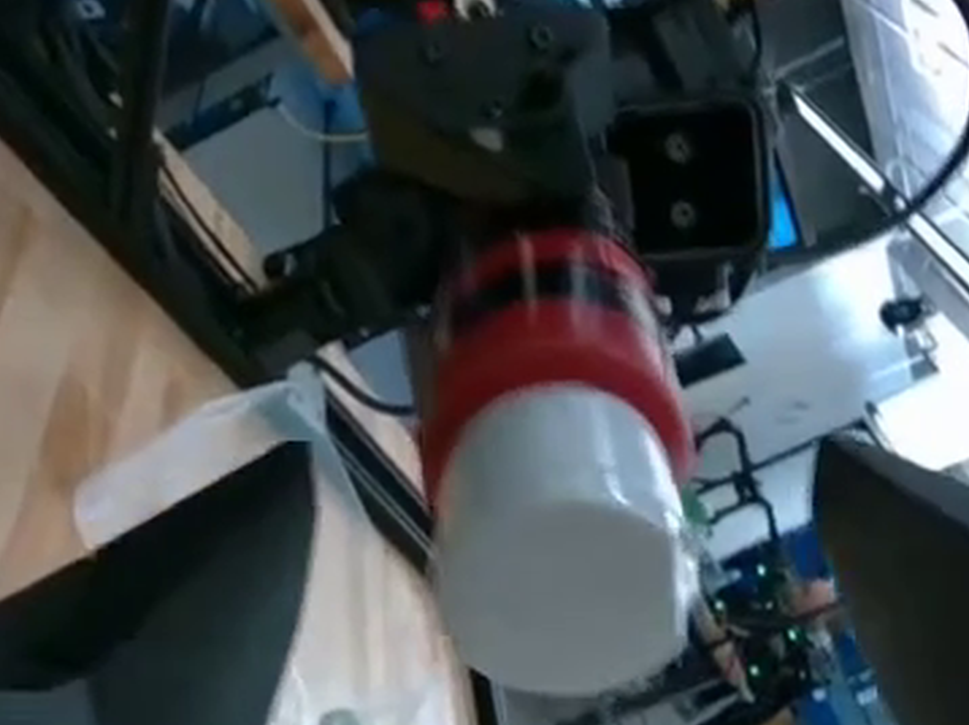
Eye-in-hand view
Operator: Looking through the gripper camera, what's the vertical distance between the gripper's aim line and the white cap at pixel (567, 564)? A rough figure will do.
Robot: down by 1 centimetre
